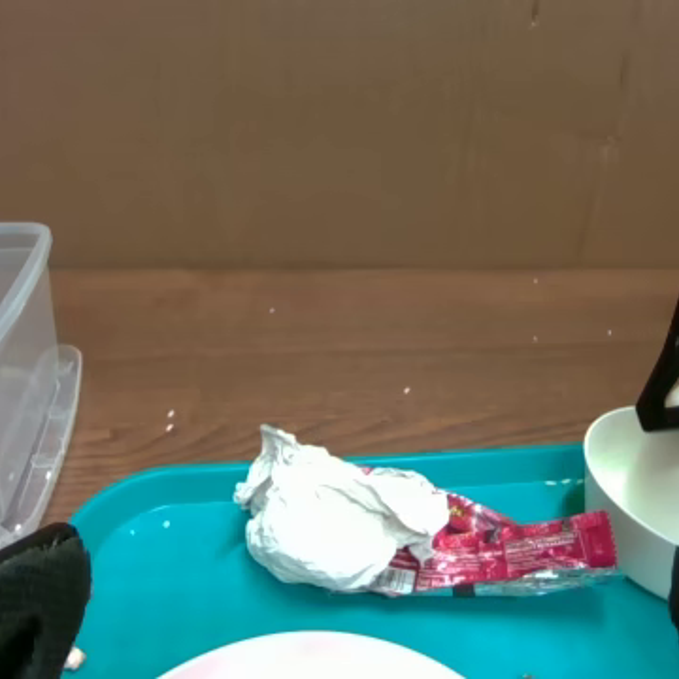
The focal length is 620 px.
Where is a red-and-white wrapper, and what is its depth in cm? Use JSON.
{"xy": [500, 557], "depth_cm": 28.0}
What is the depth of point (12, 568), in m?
0.077
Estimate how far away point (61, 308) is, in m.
0.510
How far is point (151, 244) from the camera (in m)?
0.584
